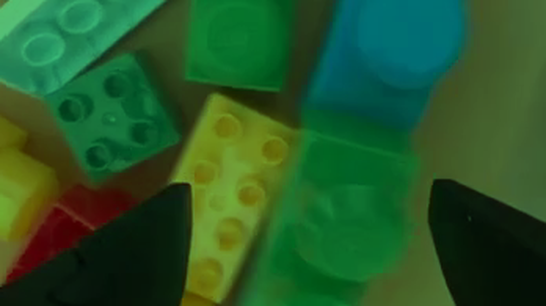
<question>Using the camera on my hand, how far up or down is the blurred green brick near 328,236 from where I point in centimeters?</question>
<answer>1.4 cm down in the tool frame.</answer>
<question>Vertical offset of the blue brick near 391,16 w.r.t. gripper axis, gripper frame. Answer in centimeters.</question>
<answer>Move 3.6 cm up.</answer>
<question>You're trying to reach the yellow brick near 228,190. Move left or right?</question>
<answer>The yellow brick near 228,190? left.</answer>
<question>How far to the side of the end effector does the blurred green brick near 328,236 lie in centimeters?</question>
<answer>From here, 0.6 cm right.</answer>
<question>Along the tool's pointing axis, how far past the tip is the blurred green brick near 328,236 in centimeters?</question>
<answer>Something like 0.6 cm.</answer>
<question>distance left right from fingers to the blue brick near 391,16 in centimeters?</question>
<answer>Maybe 1.9 cm right.</answer>
